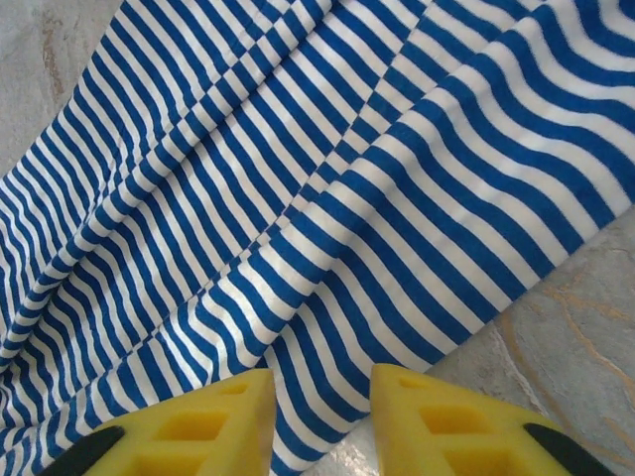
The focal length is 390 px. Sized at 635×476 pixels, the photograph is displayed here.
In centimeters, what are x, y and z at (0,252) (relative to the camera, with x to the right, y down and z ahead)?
(-18.2, 0.8, 22.0)

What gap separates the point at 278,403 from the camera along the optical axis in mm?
127

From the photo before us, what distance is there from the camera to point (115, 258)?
0.178 meters

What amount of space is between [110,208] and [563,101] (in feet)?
0.584

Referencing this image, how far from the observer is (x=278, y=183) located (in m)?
0.148

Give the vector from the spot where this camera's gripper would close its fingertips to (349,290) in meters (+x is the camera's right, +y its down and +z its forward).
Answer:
(0.009, -0.019, 0.031)

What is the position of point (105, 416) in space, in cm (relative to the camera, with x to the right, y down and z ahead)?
(-8.2, 6.8, 14.7)

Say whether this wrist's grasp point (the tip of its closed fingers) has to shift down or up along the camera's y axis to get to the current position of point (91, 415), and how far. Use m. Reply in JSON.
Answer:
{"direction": "down", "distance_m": 0.033}

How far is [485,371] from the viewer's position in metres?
0.108

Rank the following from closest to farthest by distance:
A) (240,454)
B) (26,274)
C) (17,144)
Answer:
(240,454) < (26,274) < (17,144)

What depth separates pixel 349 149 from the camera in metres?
0.136

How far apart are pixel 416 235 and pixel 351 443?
68 millimetres

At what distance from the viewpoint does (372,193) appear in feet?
0.389

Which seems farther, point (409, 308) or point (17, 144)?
point (17, 144)

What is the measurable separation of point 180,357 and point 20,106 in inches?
8.22

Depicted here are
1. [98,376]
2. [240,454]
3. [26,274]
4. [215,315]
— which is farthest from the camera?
[26,274]

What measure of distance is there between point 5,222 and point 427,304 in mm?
241

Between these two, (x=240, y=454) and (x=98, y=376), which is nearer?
(x=240, y=454)

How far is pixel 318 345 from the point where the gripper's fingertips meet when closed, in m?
0.032

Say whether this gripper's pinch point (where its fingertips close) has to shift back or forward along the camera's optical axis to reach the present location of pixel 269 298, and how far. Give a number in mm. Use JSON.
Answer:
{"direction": "forward", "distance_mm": 31}

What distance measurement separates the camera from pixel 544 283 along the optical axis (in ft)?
0.348

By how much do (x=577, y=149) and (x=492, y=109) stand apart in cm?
2.6

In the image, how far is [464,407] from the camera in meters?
0.070

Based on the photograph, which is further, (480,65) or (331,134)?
(331,134)

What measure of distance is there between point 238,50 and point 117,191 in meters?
0.082

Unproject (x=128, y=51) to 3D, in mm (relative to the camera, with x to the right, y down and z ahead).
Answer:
(-95, -93, 190)

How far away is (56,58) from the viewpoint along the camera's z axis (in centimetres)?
23.2
